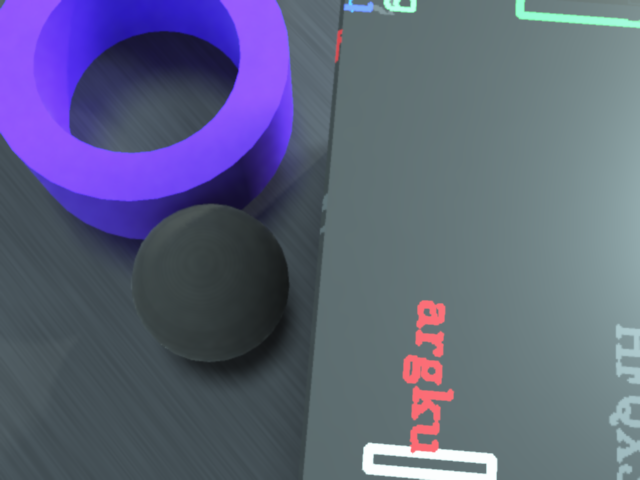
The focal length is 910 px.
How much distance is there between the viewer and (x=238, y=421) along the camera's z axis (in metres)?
0.342

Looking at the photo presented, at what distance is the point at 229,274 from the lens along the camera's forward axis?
30.2 cm

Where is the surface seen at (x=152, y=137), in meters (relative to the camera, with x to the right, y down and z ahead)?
(-0.069, -0.042, 0.375)

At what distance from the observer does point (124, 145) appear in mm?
374

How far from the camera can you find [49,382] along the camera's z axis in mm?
347

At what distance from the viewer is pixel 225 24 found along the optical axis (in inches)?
13.99

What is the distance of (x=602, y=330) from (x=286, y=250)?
22.1 centimetres

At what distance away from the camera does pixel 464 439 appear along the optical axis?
0.472 feet

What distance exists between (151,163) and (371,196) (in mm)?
180

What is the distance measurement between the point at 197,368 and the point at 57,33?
0.459 feet

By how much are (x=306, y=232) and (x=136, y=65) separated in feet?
0.341

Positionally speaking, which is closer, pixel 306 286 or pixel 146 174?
pixel 146 174

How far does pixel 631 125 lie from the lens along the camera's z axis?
0.523 ft

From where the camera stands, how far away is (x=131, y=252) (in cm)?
36.1

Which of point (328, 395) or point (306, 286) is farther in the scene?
point (306, 286)

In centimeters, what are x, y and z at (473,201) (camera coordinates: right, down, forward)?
(2.6, -0.7, 15.5)

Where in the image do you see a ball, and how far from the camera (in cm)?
[210,282], 30.0 cm

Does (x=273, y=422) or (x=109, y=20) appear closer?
(x=273, y=422)
